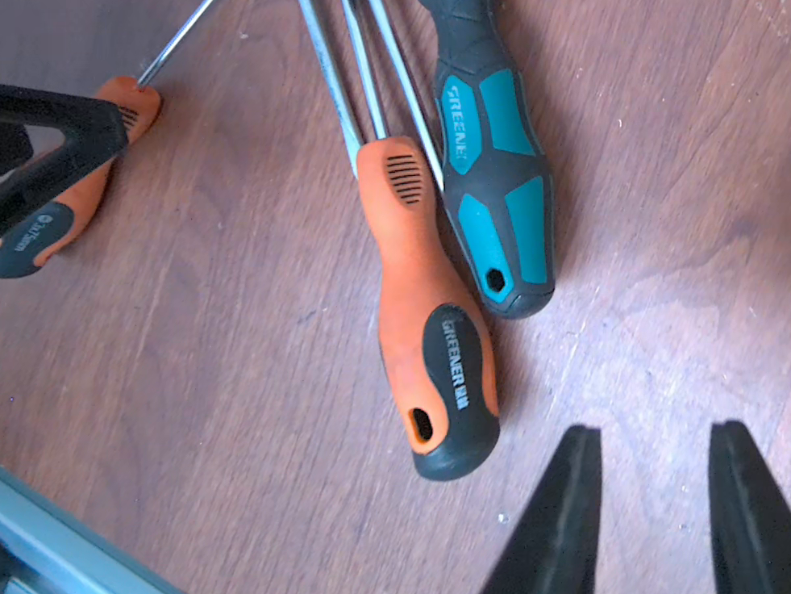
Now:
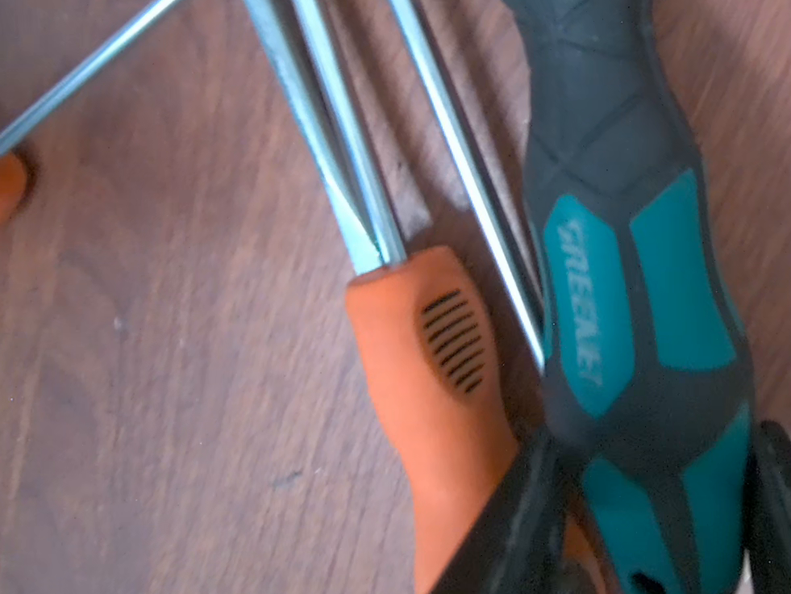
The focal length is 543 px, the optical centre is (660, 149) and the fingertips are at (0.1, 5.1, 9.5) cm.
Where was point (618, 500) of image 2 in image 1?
[476, 218]
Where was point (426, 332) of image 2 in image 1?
[388, 169]
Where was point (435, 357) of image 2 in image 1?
[391, 182]
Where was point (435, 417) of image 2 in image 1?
[392, 211]
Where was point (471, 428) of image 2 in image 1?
[412, 222]
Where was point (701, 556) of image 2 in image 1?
[521, 252]
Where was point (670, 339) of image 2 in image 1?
[499, 138]
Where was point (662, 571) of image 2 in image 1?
[500, 263]
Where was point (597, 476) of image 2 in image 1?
[466, 207]
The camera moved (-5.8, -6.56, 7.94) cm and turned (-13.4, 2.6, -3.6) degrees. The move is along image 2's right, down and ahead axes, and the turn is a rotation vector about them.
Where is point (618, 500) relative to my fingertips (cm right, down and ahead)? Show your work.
Same point in image 1: (476, 218)
Lens distortion: small
Corrected for the turn = (476, 218) rotated by (13.4, -2.6, 3.6) degrees = (448, 78)
Shift in y = 78 - 500 = -422 px
Pixels from centre = 78 - 149 = -71 px
Depth = (focal length * move down - pixels from centre * move ahead) / shift = (543 * (-6.56) - (-71) * 7.94) / (-422) = (-3562.08 - (-563.74)) / (-422) = -2998.34 / (-422) = 7.1 cm
Right of the camera: about -0.5 cm
Down from the camera: about 4.3 cm
From the fingertips = (right, down, depth) - fingertips = (-0.5, 4.3, 7.1) - (0.1, 5.1, 9.5) = (-0.6, -0.8, -2.4) cm
Would closing now pinch that exact spot? maybe
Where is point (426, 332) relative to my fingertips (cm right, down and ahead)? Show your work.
Same point in image 1: (388, 169)
Lens distortion: small
Corrected for the turn = (388, 169) rotated by (13.4, -2.6, 3.6) degrees = (353, 21)
Shift in y = 21 - 332 = -311 px
Pixels from centre = 21 - 149 = -128 px
Depth = (focal length * move down - pixels from centre * move ahead) / shift = (543 * (-6.56) - (-128) * 7.94) / (-311) = (-3562.08 - (-1016.32)) / (-311) = -2545.76 / (-311) = 8.2 cm
Right of the camera: about -3.5 cm
Down from the camera: about 2.6 cm
From the fingertips = (right, down, depth) - fingertips = (-3.5, 2.6, 8.2) - (0.1, 5.1, 9.5) = (-3.6, -2.5, -1.3) cm
Would closing now pinch that exact spot? no
